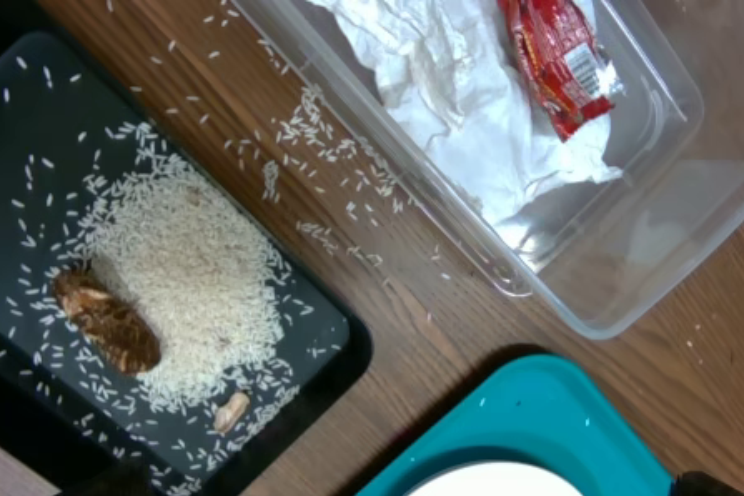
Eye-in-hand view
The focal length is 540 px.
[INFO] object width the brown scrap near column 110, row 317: 2.7 cm.
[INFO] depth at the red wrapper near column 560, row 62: 31.2 cm.
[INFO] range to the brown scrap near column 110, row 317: 30.1 cm.
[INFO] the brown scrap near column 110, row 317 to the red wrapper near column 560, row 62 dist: 29.5 cm.
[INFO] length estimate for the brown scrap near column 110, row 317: 7.4 cm.
